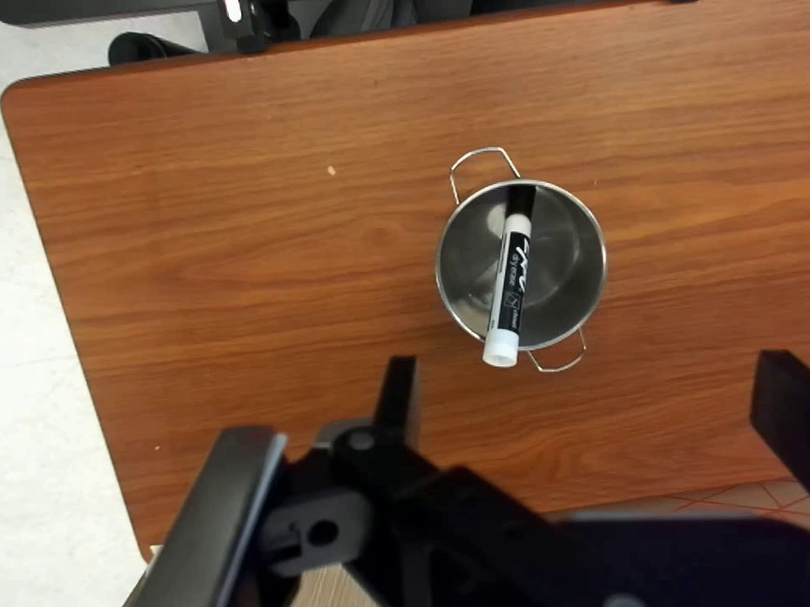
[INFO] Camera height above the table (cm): 40
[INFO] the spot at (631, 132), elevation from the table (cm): 0
